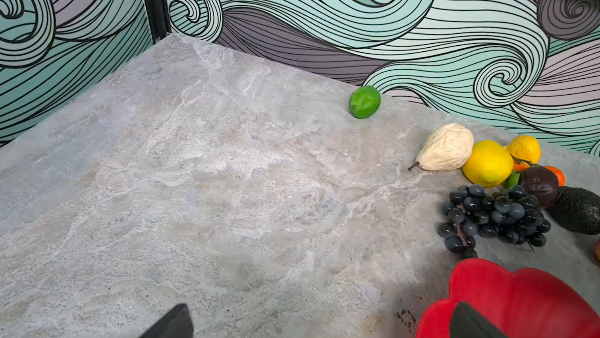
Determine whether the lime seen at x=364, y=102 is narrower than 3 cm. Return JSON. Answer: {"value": false}
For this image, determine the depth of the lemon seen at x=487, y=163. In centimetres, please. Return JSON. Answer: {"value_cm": 42.0}
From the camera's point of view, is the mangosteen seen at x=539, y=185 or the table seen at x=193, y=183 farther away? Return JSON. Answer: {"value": "mangosteen"}
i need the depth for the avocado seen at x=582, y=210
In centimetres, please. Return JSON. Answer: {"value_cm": 39.0}
